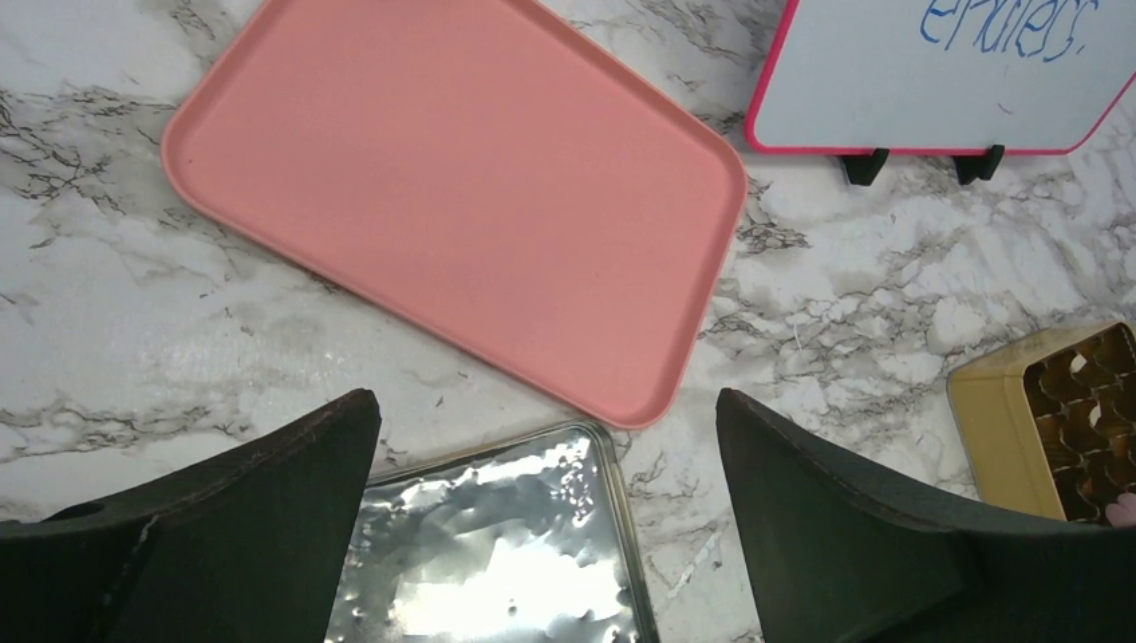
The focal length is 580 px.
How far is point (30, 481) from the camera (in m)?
0.245
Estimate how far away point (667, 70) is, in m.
0.418
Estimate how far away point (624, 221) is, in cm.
38.0
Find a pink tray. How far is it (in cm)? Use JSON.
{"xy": [419, 139], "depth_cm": 33.4}
